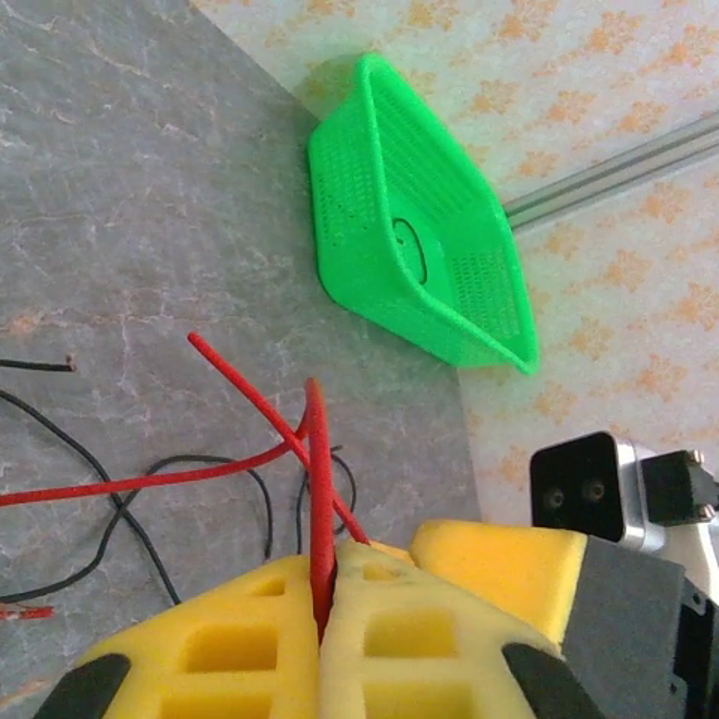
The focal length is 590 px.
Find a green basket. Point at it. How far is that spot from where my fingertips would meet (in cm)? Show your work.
Where the fingertips would meet: pixel (331, 579), depth ~ 9.4 cm
Green basket: pixel (415, 240), depth ~ 75.2 cm
Ahead = object depth - fingertip depth = 75.2 - 9.4 = 65.8 cm
Right of the fingertips ~ 11.6 cm
Down from the fingertips ~ -18.8 cm
Distance = sqrt(ahead**2 + right**2 + down**2) = sqrt(65.8**2 + 11.6**2 + (-18.8)**2) = 69.4 cm
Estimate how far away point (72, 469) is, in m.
0.298
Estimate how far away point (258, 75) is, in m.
0.562
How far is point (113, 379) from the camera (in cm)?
33.3
